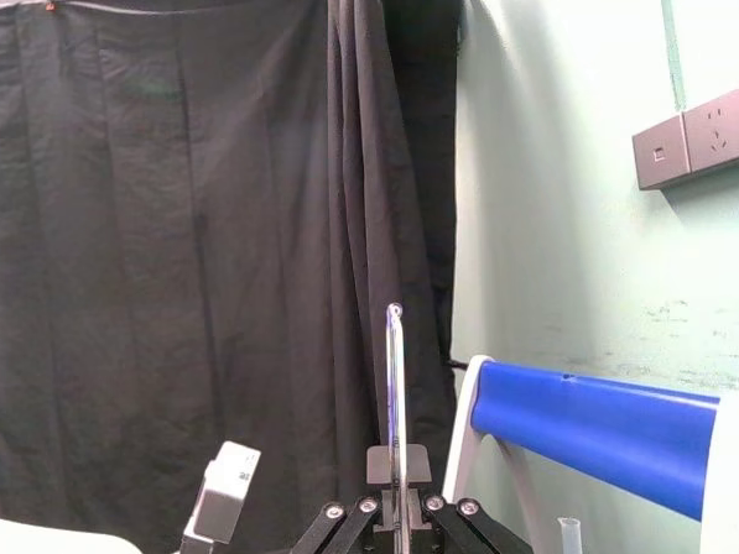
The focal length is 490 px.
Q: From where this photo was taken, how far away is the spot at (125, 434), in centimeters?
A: Approx. 114.4 centimeters
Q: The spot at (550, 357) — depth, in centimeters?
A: Approx. 102.2 centimeters
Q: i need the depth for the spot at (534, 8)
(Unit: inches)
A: Approx. 39.4 inches
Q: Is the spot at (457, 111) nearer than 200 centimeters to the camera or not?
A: Yes
